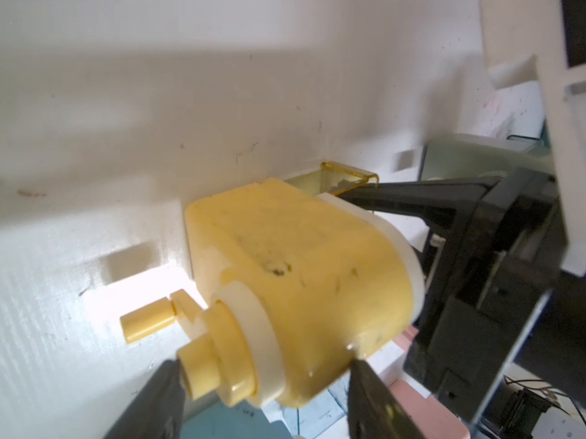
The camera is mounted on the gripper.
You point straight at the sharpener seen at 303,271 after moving 1.1 cm to the right and 2.9 cm up.
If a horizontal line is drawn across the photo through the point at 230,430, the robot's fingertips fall above it.
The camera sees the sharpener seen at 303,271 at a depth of 9.2 cm.
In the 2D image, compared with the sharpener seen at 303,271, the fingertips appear lower.
